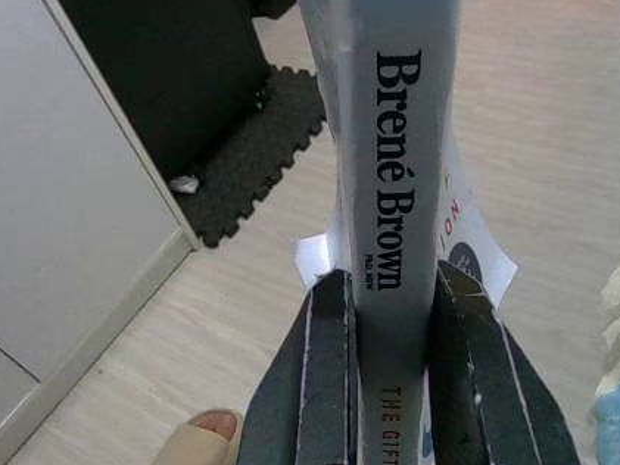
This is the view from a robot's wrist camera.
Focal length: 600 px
Looking through the camera, the book located at <389, 93> is about 6.3 cm away.
Looking through the camera, the spot at pixel <19, 59> is about 86.2 cm away.
Looking through the camera, the spot at pixel <383, 334> is about 8.9 cm away.
Looking through the camera, the spot at pixel <318, 361> is about 7.8 cm away.
Looking through the camera, the spot at pixel <25, 225> is about 92.6 cm away.
